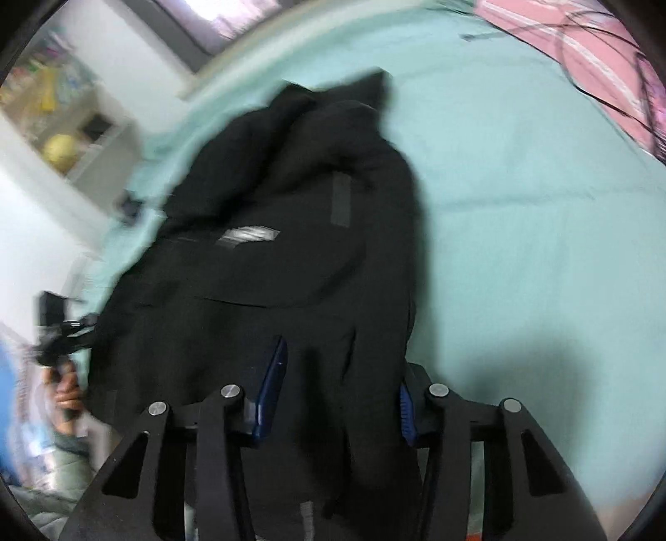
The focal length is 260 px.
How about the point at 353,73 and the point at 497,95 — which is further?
the point at 353,73

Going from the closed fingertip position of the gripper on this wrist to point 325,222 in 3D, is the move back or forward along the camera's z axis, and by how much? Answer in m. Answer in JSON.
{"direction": "forward", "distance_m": 0.074}

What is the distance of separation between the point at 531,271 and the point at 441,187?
0.328 ft

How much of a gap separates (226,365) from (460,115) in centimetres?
35.0

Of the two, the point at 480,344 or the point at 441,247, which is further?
the point at 441,247

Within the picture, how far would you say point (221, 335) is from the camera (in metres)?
0.194

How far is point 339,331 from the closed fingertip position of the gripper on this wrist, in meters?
0.026

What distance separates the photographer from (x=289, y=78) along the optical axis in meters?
0.622

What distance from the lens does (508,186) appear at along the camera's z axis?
16.0cm

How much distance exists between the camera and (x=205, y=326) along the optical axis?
0.664ft

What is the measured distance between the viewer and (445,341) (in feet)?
0.445

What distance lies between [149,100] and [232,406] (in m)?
1.495

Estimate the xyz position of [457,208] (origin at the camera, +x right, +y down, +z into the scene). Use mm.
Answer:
(94, -52, 172)

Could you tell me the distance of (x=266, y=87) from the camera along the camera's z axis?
68.2 cm

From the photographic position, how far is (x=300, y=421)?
0.127 metres

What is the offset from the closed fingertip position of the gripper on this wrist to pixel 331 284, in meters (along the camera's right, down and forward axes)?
(-0.001, -0.031, 0.043)

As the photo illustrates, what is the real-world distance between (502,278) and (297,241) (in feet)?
0.503

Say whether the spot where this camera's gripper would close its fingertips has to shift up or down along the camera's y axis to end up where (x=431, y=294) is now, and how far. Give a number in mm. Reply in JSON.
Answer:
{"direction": "up", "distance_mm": 25}

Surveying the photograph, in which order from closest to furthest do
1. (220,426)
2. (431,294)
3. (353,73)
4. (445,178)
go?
(220,426)
(431,294)
(445,178)
(353,73)

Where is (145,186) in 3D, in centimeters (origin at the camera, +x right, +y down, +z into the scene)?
(-84.2, -40.8, 87.5)

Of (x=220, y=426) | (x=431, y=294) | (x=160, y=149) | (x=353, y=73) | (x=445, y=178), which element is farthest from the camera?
(x=160, y=149)

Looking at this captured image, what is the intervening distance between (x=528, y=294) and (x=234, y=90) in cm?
114.2

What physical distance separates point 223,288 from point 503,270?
0.221m

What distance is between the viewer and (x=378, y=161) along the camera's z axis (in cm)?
19.8

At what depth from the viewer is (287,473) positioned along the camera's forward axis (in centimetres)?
10.8

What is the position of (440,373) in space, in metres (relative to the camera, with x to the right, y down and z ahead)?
(0.061, 0.055, 0.128)
